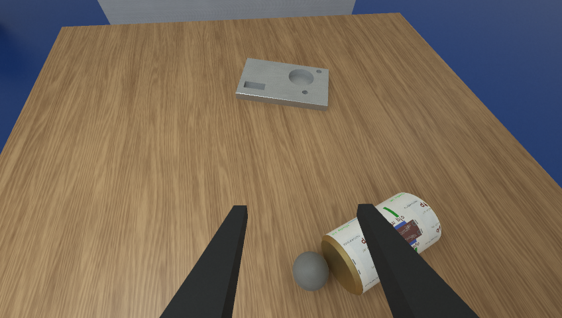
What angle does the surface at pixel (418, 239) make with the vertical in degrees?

54 deg

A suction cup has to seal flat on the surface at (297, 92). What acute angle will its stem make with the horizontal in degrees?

90 deg

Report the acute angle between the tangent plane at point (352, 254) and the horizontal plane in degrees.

3 deg

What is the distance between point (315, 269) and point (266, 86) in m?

0.310 m

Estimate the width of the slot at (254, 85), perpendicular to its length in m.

0.016 m

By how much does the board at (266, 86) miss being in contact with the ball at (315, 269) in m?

0.245 m

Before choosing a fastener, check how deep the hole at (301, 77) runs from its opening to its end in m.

0.012 m

